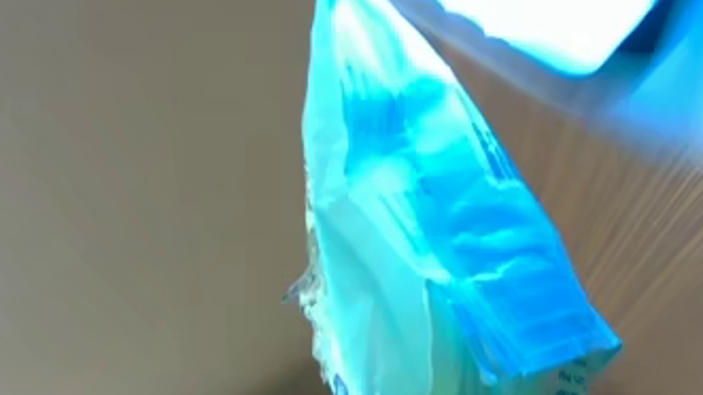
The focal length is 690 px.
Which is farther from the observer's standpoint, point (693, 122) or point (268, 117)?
point (268, 117)

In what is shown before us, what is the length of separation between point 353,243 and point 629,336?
300 millimetres

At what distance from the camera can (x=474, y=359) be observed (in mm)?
67

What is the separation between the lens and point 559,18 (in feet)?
0.377

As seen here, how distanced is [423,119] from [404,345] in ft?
0.094

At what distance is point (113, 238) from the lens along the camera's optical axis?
380mm

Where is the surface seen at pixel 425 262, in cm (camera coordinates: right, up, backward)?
(0.8, -0.7, -7.0)

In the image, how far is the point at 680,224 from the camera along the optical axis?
0.237 m

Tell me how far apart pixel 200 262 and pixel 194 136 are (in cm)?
13.7

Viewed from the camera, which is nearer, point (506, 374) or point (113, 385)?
point (506, 374)

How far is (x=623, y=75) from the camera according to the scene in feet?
0.367

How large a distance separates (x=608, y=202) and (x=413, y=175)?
229mm

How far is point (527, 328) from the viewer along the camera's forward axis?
0.068 meters

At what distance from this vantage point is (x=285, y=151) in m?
0.396

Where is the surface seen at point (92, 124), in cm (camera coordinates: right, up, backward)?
(-10.4, 3.0, -29.7)

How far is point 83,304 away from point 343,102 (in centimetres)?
38.4

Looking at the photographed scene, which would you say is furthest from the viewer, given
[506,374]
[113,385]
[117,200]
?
[113,385]

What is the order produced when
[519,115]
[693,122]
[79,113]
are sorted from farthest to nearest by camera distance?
[519,115], [79,113], [693,122]

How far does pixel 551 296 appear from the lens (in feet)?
0.232

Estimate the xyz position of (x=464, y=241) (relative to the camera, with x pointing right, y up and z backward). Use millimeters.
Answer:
(12, -5, -73)

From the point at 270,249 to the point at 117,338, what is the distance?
116 mm

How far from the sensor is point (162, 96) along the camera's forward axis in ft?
1.003
